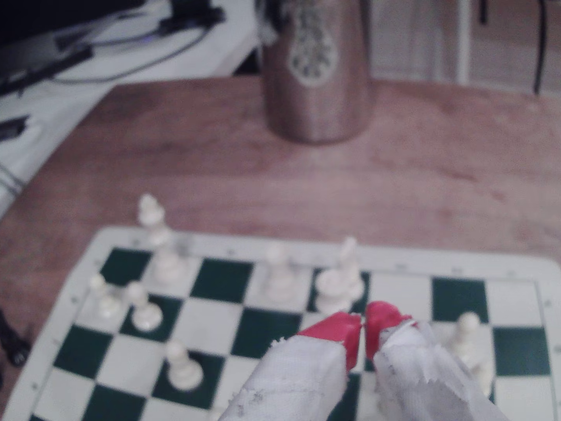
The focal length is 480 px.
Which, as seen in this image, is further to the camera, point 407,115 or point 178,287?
point 407,115

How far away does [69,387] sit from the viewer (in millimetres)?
236

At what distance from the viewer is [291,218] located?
1.120 ft

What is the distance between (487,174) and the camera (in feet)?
1.207

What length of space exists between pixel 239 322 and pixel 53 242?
0.176 m

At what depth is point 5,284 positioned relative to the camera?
1.000ft

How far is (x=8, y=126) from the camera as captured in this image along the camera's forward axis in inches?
20.43

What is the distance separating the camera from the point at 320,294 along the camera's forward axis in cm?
28.0

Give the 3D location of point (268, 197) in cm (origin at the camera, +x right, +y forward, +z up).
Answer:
(-0.9, 36.1, 0.9)

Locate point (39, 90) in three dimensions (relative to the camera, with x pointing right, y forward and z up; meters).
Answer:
(-0.382, 0.629, 0.188)

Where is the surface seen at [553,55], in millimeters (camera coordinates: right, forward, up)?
(1240, 1794, 732)

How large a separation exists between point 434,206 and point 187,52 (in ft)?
1.474

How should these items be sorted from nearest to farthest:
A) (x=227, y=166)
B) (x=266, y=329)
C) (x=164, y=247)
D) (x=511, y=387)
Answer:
(x=511, y=387)
(x=266, y=329)
(x=164, y=247)
(x=227, y=166)

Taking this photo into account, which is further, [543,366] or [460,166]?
[460,166]

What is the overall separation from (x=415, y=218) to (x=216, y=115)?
233 mm

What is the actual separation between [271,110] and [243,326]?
0.710ft

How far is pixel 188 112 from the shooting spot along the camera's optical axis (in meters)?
0.483

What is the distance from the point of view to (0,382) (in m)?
0.233

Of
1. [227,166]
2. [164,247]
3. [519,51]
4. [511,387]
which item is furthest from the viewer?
[519,51]

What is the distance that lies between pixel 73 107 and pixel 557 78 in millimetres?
2089

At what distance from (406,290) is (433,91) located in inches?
11.42

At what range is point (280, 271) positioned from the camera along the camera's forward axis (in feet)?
0.895

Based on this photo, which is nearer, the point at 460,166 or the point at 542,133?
the point at 460,166
